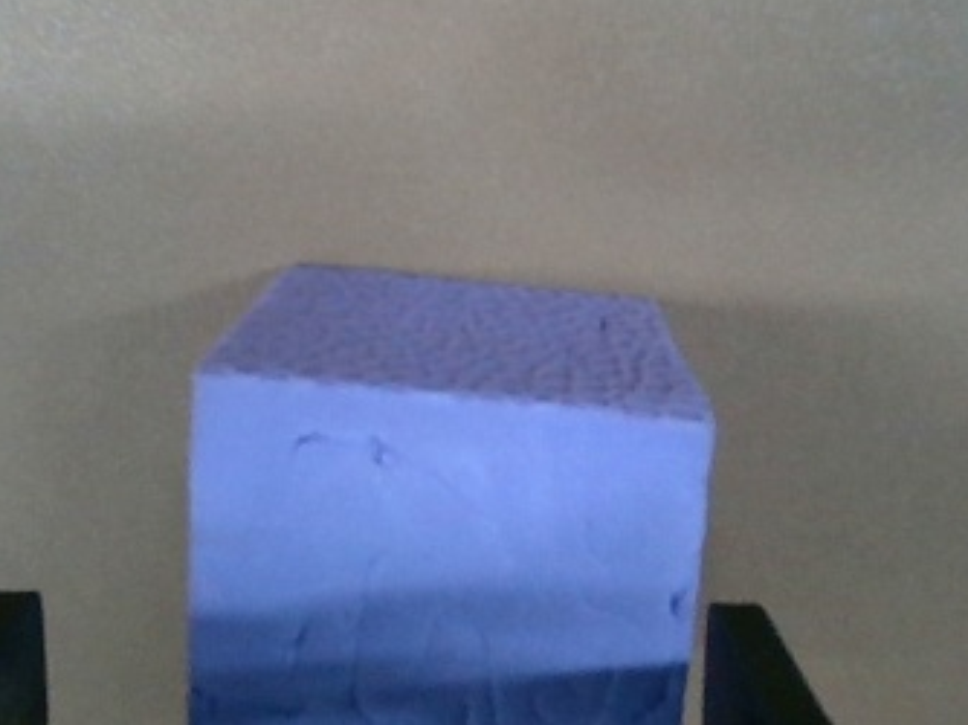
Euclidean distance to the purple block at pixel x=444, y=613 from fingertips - 0.045 meters
